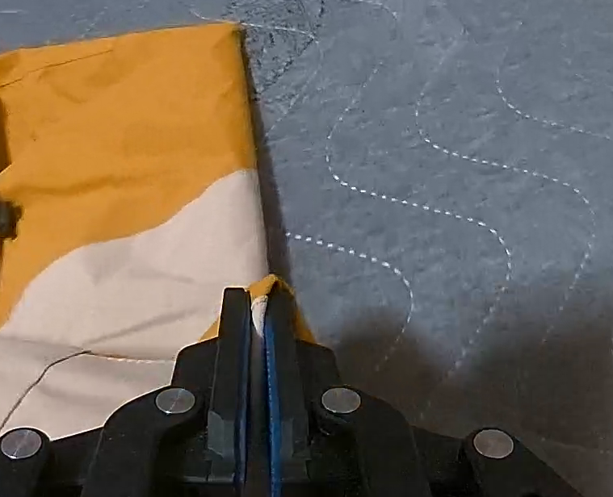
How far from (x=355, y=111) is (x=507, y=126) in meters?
0.092

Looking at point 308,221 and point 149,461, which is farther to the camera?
point 308,221

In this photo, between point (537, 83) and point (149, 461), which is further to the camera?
point (537, 83)

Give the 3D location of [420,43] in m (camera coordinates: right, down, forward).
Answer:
(0.074, -0.127, 0.293)

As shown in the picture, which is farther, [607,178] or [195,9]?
[195,9]

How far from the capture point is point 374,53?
0.296m

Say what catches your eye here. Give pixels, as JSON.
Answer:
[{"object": "garment", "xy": [121, 155]}]

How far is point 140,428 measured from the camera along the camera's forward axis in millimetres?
74

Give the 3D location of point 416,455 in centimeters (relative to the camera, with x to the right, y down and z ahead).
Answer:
(1.7, 3.1, 7.0)

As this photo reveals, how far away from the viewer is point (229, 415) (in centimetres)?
8.0

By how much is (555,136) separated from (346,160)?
5.00 inches

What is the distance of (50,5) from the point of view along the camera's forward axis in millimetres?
360

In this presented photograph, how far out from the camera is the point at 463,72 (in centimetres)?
28.4

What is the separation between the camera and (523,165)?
0.266 metres

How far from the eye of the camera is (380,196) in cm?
27.5

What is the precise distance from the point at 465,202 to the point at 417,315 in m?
0.067

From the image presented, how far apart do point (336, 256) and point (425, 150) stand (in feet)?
0.258

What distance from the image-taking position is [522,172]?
0.869 feet
